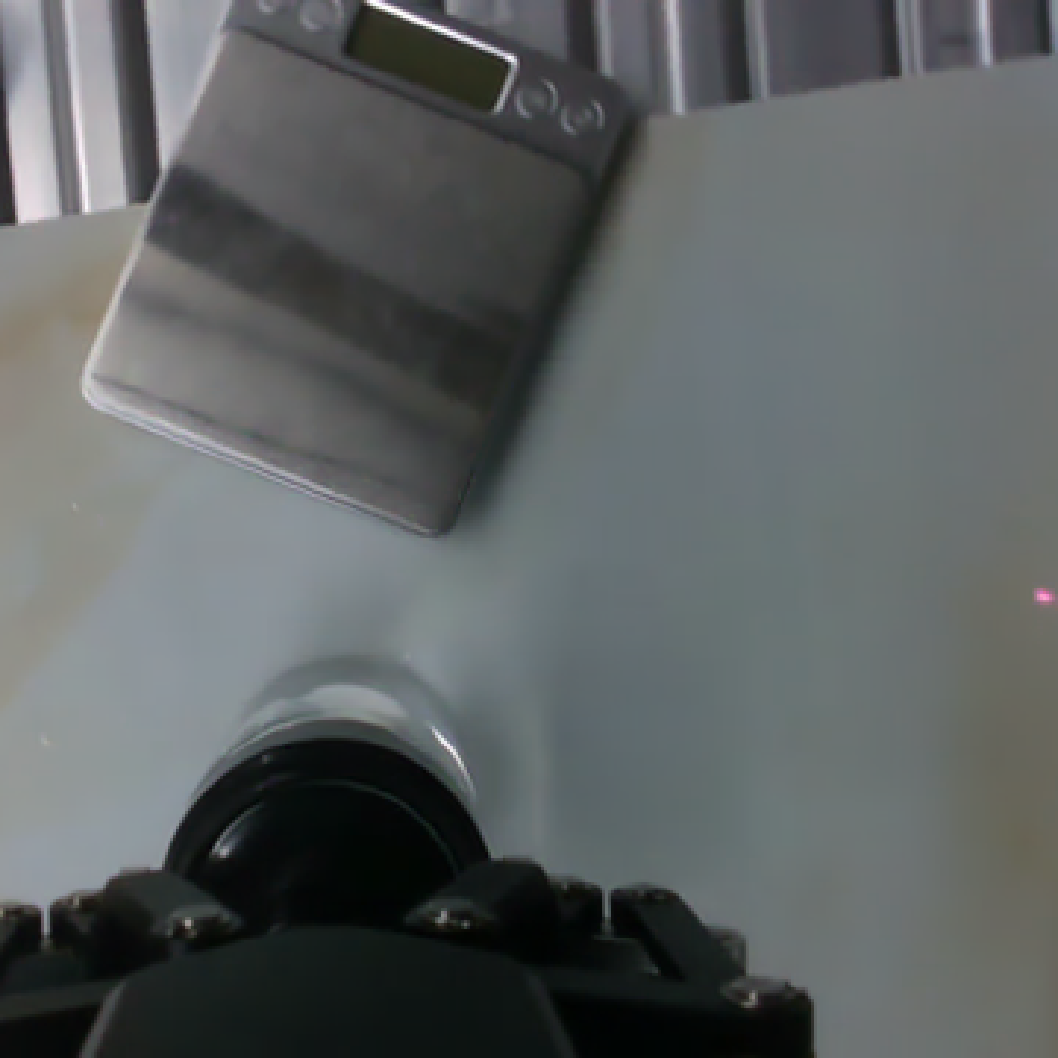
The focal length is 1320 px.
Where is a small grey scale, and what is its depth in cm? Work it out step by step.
Pixel: (386, 177)
Edges: (170, 171), (552, 322)
Apparent span = sqrt((552 - 170)^2 + (322 - 171)^2) = 411 px
Actual span: about 10.5 cm
Distance from the camera = focal length * actual span / apparent span = 1320 * 10.5 / 411 = 33.7 cm
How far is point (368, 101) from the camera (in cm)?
33.6
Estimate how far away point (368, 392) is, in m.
0.338
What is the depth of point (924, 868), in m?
0.349
